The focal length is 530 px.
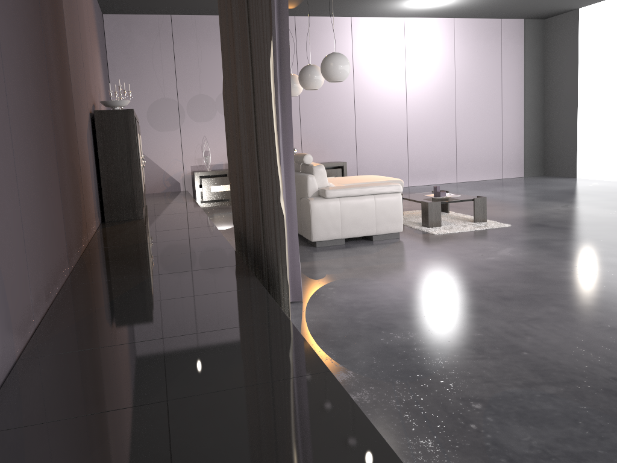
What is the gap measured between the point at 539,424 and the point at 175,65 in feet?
25.4

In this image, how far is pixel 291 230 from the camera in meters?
3.25

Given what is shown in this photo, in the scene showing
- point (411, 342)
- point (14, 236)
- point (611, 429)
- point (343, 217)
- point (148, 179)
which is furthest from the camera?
point (148, 179)

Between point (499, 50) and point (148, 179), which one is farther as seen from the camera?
point (499, 50)

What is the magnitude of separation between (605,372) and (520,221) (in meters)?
3.71

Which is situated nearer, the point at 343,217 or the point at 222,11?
the point at 222,11

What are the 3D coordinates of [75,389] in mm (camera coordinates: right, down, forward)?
(-719, 567, 1644)

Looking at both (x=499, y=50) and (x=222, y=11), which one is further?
(x=499, y=50)

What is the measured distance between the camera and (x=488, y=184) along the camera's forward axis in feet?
31.1

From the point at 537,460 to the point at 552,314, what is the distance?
4.64ft

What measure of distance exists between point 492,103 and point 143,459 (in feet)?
32.7

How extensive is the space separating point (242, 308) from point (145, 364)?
0.61 meters

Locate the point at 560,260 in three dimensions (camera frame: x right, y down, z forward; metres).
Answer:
(1.90, 0.42, 4.03)

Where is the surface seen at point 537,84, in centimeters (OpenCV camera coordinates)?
(445, -235, 1036)

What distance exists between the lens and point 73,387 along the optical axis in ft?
5.42

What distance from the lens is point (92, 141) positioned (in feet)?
16.6

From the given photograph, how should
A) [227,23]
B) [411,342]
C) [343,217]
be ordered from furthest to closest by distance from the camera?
[343,217] → [227,23] → [411,342]

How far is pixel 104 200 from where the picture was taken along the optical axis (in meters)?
5.18

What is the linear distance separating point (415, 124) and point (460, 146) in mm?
1020

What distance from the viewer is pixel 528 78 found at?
10288 mm

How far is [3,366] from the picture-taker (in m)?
1.75

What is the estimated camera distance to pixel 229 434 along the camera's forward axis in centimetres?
135

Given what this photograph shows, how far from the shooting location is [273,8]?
10.0ft
